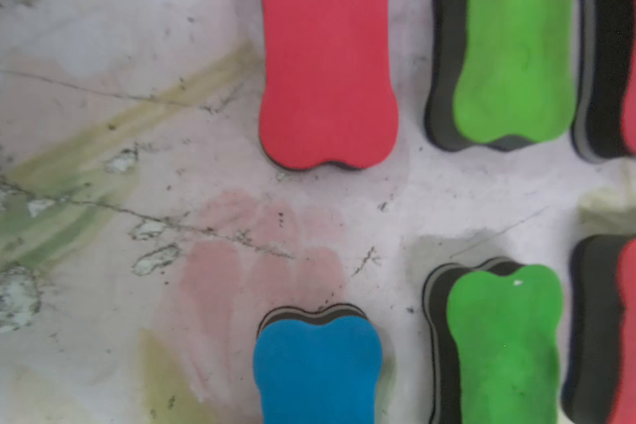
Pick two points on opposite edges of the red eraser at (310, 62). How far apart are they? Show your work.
Actual span ≈ 3.3 cm
Edges: (266, 62), (389, 62)
Apparent span = 389 - 266 = 123 px
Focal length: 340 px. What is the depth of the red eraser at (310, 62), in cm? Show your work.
Depth = focal length * actual span / apparent span = 340 * 3.3 / 123 = 9.1 cm
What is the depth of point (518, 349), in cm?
10.9
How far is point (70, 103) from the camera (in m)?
0.10
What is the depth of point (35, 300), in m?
0.11
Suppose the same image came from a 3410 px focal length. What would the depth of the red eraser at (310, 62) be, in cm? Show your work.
Depth = focal length * actual span / apparent span = 3410 * 3.3 / 123 = 91.5 cm
